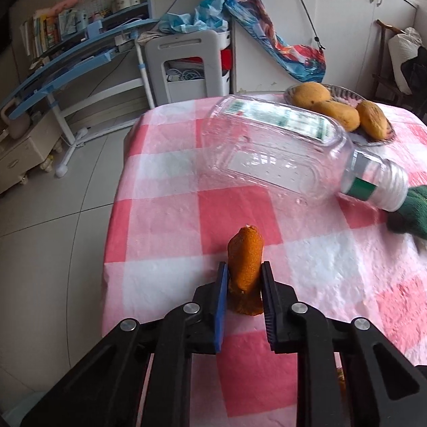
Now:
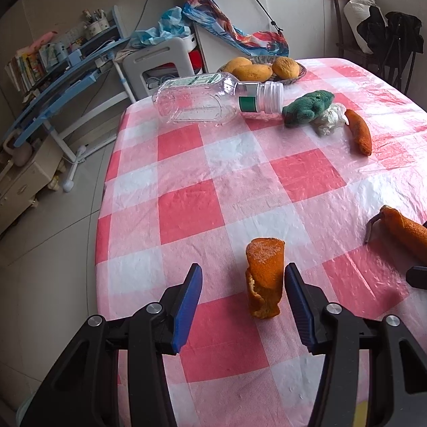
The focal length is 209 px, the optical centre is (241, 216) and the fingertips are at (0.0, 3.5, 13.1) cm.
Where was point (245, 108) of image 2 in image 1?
[354, 192]
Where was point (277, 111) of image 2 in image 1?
[390, 209]
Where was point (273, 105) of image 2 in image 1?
[390, 202]
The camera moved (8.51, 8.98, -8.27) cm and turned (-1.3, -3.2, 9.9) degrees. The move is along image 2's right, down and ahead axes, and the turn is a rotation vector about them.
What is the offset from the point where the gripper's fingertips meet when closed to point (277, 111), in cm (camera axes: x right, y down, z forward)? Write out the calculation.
In image 1: (390, 209)
Lens distortion: too large to triangulate
Depth by eye ≈ 21.3 cm
Right of the camera ≈ 4.1 cm
Down from the camera ≈ -11.8 cm
Offset = (right, down, depth) - fingertips = (4.1, -11.8, 21.3) - (0.0, 3.5, 13.1) = (4.1, -15.3, 8.2) cm
If I closed now, would that point be between the fingertips? no
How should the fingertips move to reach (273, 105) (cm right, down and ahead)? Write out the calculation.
In image 1: (390, 202)
Lens distortion: too large to triangulate
Depth by eye ≈ 20.5 cm
Right of the camera ≈ 3.4 cm
Down from the camera ≈ -12.2 cm
Offset = (right, down, depth) - fingertips = (3.4, -12.2, 20.5) - (0.0, 3.5, 13.1) = (3.4, -15.7, 7.4) cm
If I closed now, would that point be between the fingertips? no
